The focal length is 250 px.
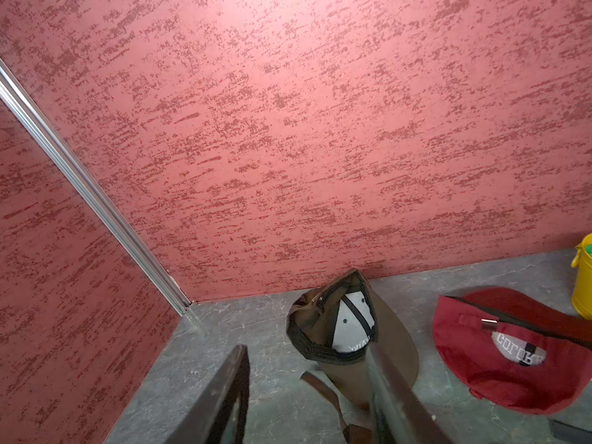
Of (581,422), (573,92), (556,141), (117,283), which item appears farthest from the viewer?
(117,283)

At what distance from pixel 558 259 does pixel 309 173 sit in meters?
0.52

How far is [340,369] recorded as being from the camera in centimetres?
45.6

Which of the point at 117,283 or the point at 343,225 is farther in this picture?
the point at 117,283

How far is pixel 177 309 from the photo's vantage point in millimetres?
841

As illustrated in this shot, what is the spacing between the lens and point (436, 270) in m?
0.57

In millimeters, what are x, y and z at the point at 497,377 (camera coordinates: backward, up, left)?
(-351, -209, -290)

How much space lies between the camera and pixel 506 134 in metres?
0.40

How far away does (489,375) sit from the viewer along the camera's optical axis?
35.9 centimetres

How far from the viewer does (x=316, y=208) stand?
55.8cm

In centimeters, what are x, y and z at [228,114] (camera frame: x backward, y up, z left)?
(-48.4, 19.3, 12.9)

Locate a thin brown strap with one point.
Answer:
(324,387)

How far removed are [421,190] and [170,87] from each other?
51.6 cm

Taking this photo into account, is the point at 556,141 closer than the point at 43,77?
Yes

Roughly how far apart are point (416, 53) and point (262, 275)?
1.927 feet

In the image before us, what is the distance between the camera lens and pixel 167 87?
48.4cm

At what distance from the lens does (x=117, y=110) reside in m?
0.54

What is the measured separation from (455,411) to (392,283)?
0.26 meters
